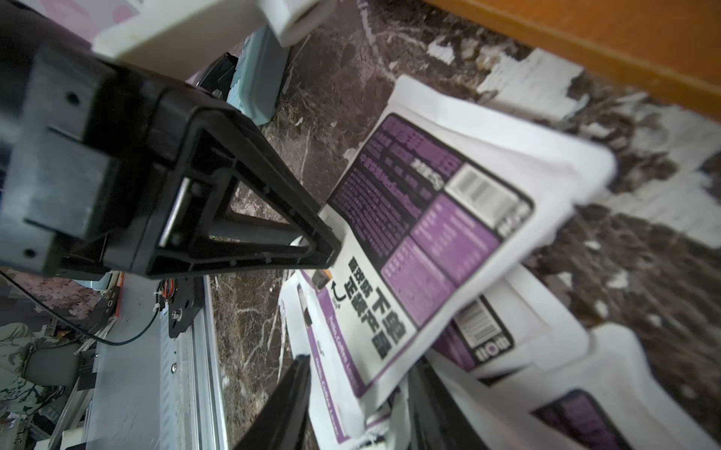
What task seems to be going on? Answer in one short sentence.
A black gripper seems to be picking up a white and purple packet from a pile.
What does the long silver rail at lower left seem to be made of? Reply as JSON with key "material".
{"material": "metal"}
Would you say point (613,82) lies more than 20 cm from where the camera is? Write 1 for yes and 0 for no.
0
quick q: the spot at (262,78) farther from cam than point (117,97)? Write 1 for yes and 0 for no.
1
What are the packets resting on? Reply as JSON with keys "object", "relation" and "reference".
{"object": "packets", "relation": "on", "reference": "brown and white marbled surface"}
